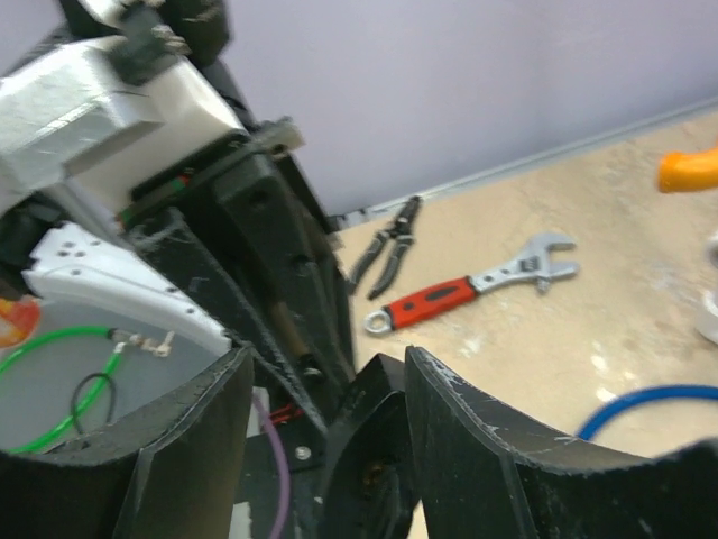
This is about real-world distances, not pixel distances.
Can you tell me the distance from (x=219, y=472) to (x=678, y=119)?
774 millimetres

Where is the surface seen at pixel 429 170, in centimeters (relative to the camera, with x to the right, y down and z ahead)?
(10.3, -14.7, 73.2)

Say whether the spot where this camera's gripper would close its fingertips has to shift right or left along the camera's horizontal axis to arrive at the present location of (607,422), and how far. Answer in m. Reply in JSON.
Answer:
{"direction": "right", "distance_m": 0.234}

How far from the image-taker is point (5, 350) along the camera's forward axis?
69.2 cm

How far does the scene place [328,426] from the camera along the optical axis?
20.3cm

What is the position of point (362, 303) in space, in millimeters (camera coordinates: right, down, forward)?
(4, 42, 601)

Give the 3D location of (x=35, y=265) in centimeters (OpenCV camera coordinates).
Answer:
(-28.8, -0.4, 41.5)

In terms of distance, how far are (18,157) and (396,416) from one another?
0.136m

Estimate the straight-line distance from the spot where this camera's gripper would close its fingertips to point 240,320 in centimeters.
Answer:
5.9

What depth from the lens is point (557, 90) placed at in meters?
0.674

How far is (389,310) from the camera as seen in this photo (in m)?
0.569

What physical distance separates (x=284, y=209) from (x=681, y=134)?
2.165ft

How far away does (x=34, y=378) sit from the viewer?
0.646 metres

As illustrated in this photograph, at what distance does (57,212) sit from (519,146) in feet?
1.988

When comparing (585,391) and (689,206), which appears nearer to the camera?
(585,391)

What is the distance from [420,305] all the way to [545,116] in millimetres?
350

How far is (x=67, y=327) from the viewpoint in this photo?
692 mm

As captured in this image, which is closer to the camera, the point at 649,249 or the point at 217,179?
the point at 217,179

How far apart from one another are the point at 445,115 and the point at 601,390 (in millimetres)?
398

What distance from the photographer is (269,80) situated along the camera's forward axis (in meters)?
0.593

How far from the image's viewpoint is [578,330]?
1.677 feet

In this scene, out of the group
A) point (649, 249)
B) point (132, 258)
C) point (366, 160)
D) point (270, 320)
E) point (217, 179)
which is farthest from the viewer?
point (366, 160)

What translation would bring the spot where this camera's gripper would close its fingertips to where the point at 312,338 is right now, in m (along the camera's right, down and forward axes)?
(-0.009, 0.000, 0.051)

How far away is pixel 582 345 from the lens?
50.0 centimetres

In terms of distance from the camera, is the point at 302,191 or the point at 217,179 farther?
the point at 302,191

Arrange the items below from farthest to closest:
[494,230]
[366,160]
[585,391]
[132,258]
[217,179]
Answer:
[366,160] → [494,230] → [585,391] → [132,258] → [217,179]

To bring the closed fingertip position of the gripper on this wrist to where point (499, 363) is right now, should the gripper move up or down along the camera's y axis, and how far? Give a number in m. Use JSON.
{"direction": "down", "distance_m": 0.069}
